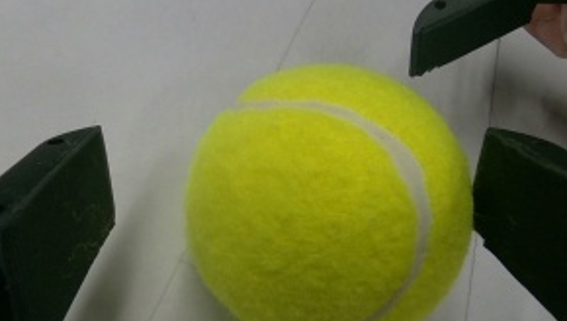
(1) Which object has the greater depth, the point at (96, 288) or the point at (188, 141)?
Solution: point at (188, 141)
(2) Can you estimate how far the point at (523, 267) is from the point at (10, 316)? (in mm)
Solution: 89
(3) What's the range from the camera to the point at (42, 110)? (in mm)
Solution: 128
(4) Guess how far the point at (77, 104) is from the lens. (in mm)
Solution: 133
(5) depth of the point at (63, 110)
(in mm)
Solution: 130
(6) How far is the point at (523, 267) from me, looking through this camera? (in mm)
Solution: 80
